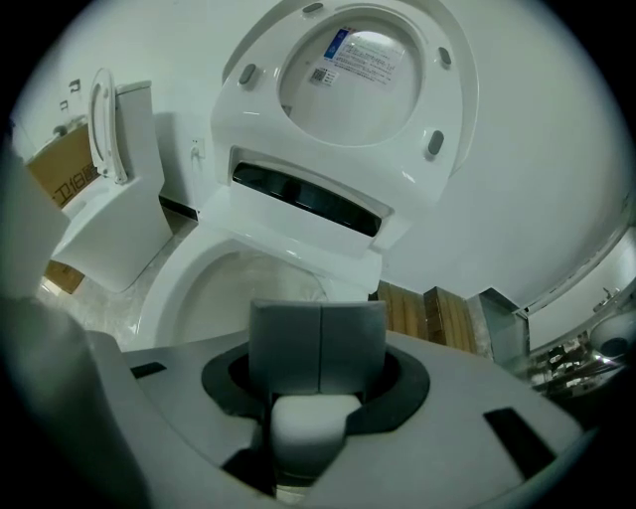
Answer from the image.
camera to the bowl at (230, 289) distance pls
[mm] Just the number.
360
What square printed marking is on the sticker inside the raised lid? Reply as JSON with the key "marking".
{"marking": "QR code"}
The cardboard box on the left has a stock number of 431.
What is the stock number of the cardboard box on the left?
431
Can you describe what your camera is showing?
A fisheye view over your grey and black gripper shows a white toilet with its lid and seat raised, with another white toilet and cardboard boxes to the left and a white counter to the right.
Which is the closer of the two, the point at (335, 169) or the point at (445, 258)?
point at (335, 169)
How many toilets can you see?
Two toilets
